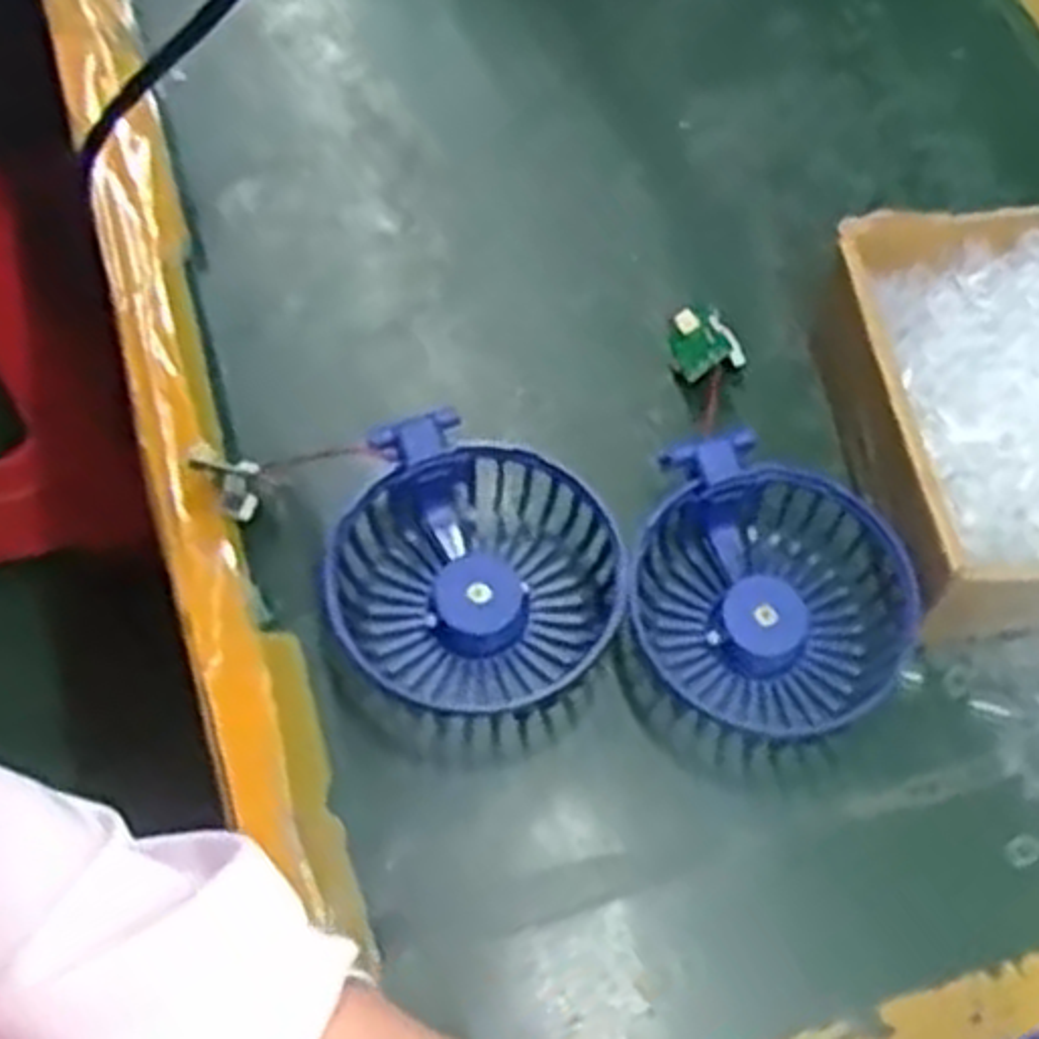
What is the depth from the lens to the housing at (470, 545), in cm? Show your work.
Edges: (450, 409), (450, 717)
Real size across the line of sight ≈ 9.9 cm
Size in the image = 717 − 409 = 308 px
Focal length ≈ 1400 px
Distance = focal length × real size ÷ size in the image = 1400 × 9.9 ÷ 308 = 45.0 cm
